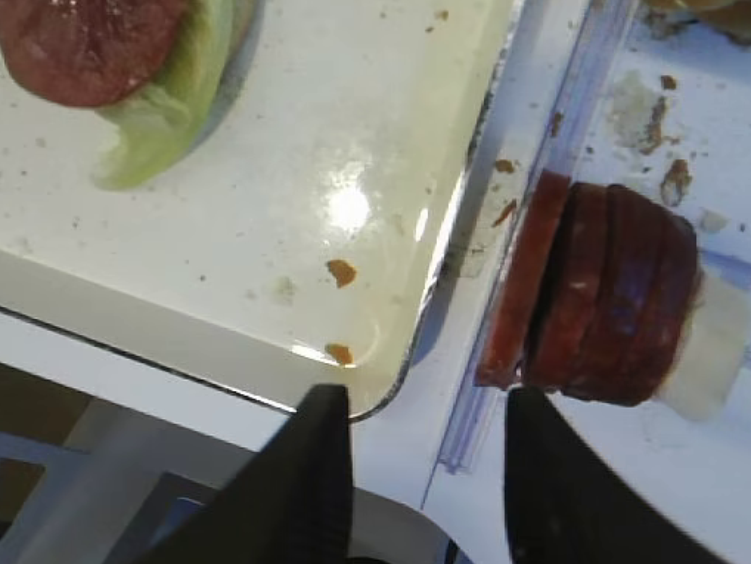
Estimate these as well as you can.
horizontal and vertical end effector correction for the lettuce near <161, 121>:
Left 0.083 m and up 0.020 m
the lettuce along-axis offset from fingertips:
0.123 m
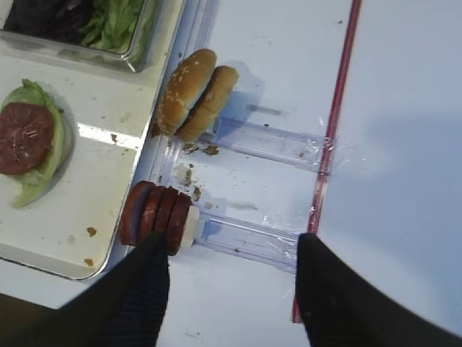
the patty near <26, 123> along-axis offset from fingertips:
0.261 m
